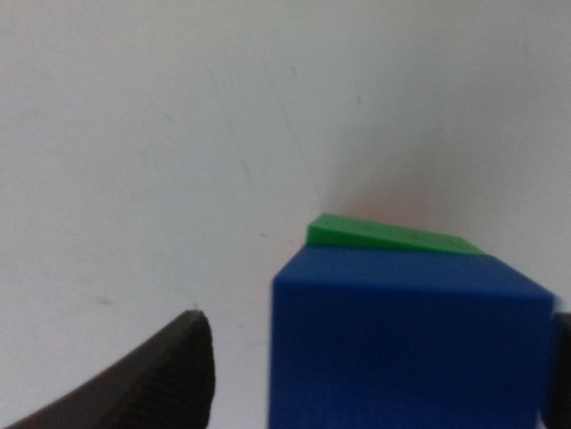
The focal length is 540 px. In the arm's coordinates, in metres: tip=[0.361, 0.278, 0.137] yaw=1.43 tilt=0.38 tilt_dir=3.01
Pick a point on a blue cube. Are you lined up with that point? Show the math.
Blue cube: pixel (411, 347)
Where the gripper would land: (368, 353)
Error right in the image: about 0.010 m
Error up in the image: about 0.001 m
Image right, in the arm's axes = (cos(yaw), sin(yaw)) = (cos(1.43), sin(1.43)) = (0.140, 0.990)
Image up, in the arm's axes = (-sin(yaw), cos(yaw)) = (-0.990, 0.140)
Move = error right * image right + error up * image up = 0.010 * (0.140, 0.990) + 0.001 * (-0.990, 0.140) = (0.000, 0.010) m
Target = tip + move = (0.361, 0.278) + (0.000, 0.010) = (0.361, 0.288) m
Length of the move = sqrt(0.000^2 + 0.010^2) = 0.010 m
Lined up (within 0.02 m)? 0.010 < 0.02, so yes
